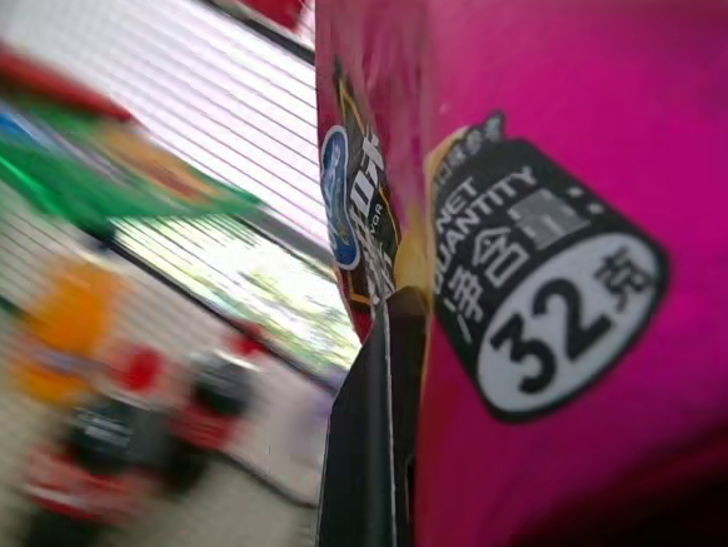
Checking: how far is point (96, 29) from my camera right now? Approx. 68.8 cm
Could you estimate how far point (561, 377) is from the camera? Approx. 5.1 cm
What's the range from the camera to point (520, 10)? Approx. 6.9 cm
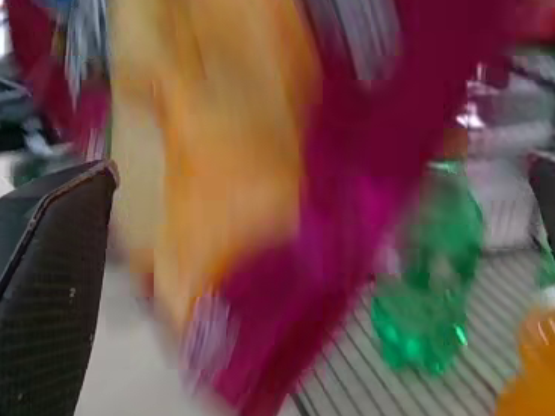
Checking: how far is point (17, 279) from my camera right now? Approx. 6.6 cm
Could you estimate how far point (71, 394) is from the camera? Approx. 7.8 cm
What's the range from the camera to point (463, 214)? Approx. 34.6 cm
